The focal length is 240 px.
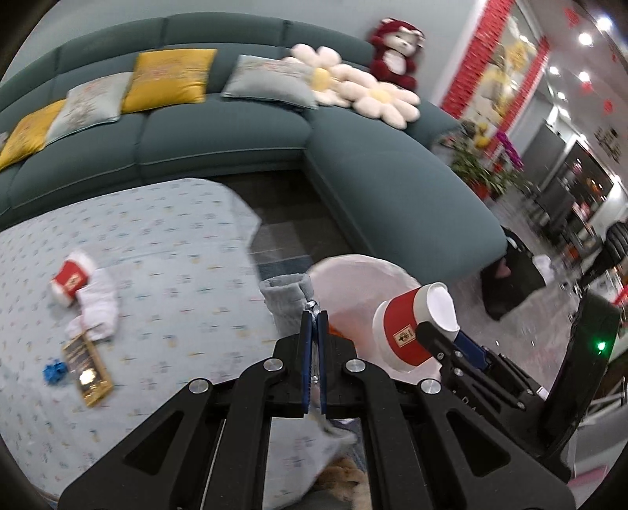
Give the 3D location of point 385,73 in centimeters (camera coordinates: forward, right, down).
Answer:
(130.5, 49.6, -128.1)

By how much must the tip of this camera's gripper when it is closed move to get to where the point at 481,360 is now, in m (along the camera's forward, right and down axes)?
(0.018, 0.136, 0.051)

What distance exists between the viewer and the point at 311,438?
0.745 ft

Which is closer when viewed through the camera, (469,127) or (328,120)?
(328,120)

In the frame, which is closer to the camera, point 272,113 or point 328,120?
point 272,113

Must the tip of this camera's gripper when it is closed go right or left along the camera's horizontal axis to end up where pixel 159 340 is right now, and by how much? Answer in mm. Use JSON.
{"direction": "left", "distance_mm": 199}

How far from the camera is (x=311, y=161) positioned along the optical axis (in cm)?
90.4

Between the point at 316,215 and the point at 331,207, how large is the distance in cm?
28.1

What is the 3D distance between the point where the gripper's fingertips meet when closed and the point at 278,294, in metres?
0.02

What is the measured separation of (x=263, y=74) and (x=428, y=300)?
1131mm

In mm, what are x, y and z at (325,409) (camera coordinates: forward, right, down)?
(66, 3, 49)

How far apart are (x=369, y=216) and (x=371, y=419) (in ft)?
2.17

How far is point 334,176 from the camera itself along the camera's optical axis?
79.6cm

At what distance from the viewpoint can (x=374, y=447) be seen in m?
0.04

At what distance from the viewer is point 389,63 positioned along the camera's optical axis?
128.6 centimetres

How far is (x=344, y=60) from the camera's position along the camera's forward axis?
1.22 m

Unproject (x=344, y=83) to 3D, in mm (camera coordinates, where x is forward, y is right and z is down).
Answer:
(1161, 176, -1011)

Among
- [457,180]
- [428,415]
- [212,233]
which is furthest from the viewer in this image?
[457,180]

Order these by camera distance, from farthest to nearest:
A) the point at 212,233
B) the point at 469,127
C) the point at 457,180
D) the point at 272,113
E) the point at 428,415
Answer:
the point at 469,127
the point at 457,180
the point at 272,113
the point at 212,233
the point at 428,415

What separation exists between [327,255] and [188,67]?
1.10 meters

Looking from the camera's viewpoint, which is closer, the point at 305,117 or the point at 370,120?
the point at 305,117

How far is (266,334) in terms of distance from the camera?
0.984 ft

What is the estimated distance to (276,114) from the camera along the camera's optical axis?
0.88m

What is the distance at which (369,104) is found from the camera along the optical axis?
113.1cm

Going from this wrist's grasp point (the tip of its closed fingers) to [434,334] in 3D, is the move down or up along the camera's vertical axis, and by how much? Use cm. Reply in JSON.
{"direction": "down", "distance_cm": 2.5}

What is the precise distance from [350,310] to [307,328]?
392mm

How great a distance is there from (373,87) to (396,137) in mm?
478
